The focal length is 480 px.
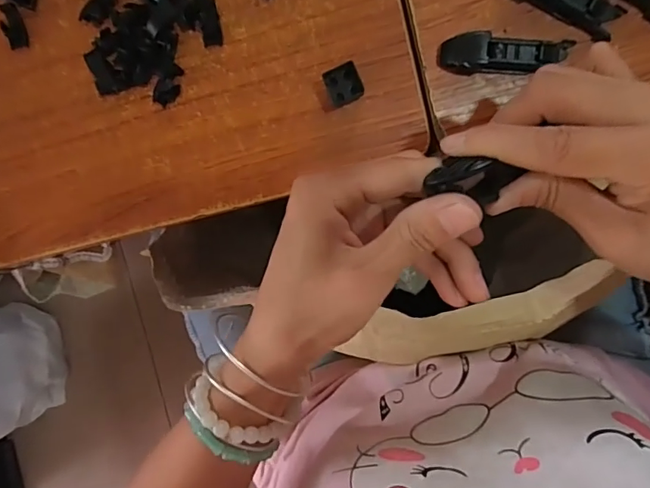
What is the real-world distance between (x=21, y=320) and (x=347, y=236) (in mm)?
962

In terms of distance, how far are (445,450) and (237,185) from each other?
19.5 cm

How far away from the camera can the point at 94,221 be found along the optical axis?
0.306 m

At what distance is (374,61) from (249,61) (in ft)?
0.251

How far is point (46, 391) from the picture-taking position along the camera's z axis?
3.075 feet

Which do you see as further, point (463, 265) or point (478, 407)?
point (478, 407)

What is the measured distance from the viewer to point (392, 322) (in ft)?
0.963

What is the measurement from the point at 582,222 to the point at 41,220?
31.1 cm

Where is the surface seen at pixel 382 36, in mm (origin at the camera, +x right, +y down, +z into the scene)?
(34, -125, 286)

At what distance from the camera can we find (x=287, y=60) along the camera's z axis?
0.290 meters

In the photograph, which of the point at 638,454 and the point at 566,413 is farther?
the point at 566,413

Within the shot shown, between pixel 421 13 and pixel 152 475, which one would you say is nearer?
pixel 152 475

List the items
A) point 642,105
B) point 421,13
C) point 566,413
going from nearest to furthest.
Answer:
point 642,105
point 566,413
point 421,13

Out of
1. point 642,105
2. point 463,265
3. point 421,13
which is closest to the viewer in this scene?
point 642,105

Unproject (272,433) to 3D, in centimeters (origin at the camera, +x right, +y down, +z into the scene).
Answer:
(-2.6, 9.3, 23.5)

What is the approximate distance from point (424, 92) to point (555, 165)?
5.14 inches

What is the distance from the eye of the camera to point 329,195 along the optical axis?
19.0 cm

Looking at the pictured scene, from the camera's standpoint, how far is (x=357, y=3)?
285 millimetres

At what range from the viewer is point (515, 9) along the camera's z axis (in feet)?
0.920

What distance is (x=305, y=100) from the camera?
11.53 inches

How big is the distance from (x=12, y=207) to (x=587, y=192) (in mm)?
330

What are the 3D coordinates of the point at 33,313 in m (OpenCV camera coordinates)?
(-0.589, 0.139, 0.938)

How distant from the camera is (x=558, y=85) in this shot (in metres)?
0.181
